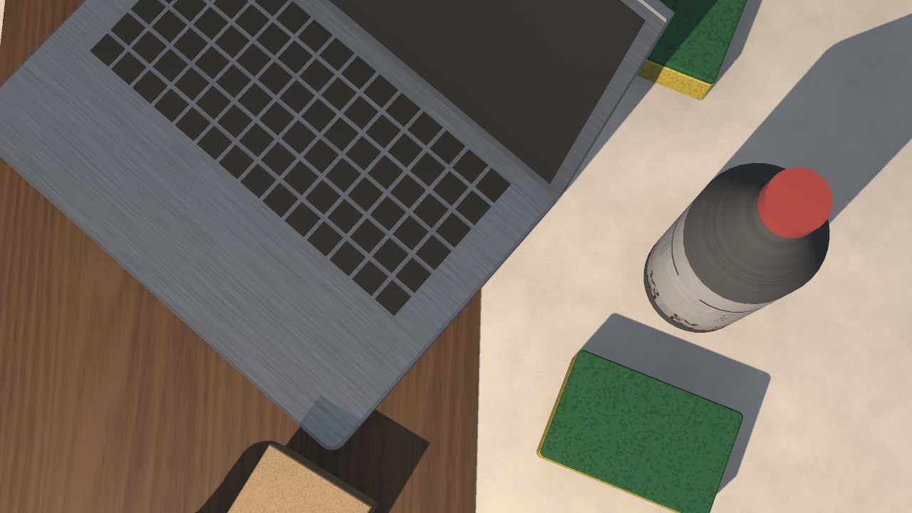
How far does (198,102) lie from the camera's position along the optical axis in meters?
0.723

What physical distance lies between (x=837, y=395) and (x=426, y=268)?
0.877 feet

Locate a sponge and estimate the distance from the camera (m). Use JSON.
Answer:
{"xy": [640, 434], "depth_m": 0.658}

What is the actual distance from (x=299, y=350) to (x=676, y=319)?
0.760ft

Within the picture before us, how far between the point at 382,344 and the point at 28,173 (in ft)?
0.821

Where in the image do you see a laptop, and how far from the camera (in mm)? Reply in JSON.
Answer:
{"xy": [319, 164], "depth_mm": 715}

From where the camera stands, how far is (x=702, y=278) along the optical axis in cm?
58.0

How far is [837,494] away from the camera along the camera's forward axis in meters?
0.690

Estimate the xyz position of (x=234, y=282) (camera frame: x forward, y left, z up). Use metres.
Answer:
(0.702, 0.138, -0.016)

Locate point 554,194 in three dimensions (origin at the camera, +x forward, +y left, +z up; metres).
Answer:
(0.709, -0.062, 0.039)

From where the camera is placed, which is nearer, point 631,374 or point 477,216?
point 631,374

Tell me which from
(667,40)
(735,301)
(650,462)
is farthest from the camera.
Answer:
(667,40)

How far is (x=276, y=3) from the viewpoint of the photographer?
734 mm

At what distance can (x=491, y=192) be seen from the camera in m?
0.711

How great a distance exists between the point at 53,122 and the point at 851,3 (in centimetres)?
52.7

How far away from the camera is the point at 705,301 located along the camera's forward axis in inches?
23.97

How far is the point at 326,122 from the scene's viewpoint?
720 millimetres

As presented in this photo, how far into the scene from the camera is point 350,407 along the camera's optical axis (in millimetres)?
688

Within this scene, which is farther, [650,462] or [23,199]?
[23,199]
